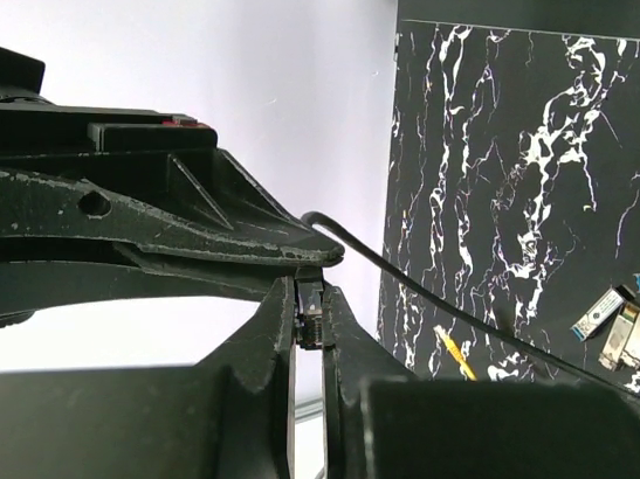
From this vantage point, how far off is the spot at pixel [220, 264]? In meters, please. That's 0.160 meters.
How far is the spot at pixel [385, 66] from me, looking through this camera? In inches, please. The depth is 25.3 inches.
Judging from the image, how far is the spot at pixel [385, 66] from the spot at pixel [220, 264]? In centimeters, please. About 56.1 centimeters apart.
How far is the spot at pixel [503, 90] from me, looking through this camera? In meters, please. About 0.416 meters from the camera.
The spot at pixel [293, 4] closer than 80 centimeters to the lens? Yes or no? Yes
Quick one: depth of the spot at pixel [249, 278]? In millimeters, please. Close to 159 millimeters.
